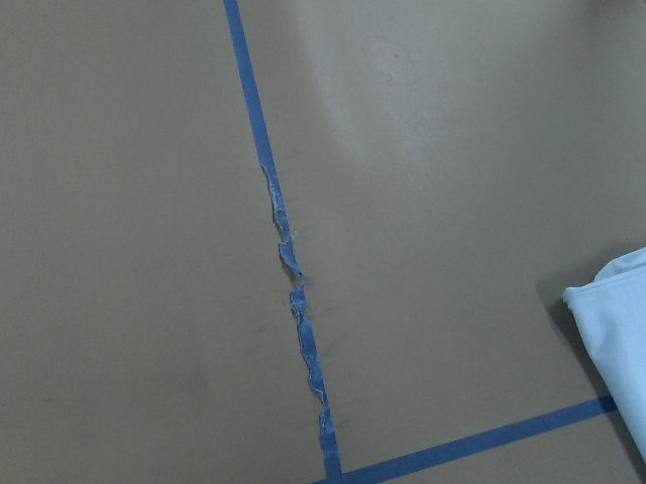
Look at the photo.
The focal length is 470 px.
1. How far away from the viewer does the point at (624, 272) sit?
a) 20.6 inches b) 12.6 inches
b) 12.6 inches
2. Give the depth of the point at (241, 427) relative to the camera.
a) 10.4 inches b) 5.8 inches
a) 10.4 inches
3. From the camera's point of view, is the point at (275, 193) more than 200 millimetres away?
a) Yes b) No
a) Yes
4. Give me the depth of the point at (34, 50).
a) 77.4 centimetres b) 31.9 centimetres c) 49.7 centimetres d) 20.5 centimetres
b) 31.9 centimetres
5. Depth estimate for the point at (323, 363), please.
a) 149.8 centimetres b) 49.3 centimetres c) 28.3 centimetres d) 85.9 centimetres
c) 28.3 centimetres
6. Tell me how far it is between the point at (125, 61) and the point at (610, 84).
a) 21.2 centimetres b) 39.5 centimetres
b) 39.5 centimetres
